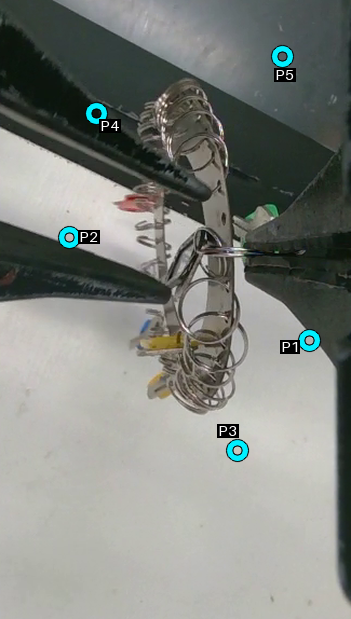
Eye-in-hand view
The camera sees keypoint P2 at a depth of 39.6 cm.
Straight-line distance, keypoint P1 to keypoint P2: 23.5 cm.
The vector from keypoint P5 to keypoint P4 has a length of 40.6 cm.
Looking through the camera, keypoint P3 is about 42.5 cm away.
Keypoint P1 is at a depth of 43.8 cm.
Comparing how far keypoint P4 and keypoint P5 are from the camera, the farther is keypoint P5.
